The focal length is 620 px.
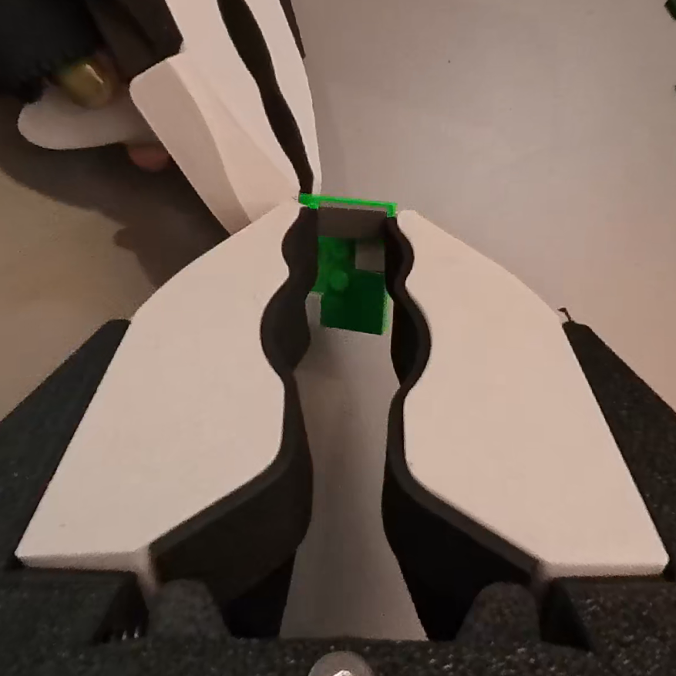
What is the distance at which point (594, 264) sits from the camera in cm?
19.0

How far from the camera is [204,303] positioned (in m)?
0.10

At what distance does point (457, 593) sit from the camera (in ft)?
0.25

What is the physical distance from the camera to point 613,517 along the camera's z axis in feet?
0.23

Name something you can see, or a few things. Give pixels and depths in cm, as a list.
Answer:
- small grey tile [346,218]: 14.3 cm

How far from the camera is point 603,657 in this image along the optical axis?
0.193ft

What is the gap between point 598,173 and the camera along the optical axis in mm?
195
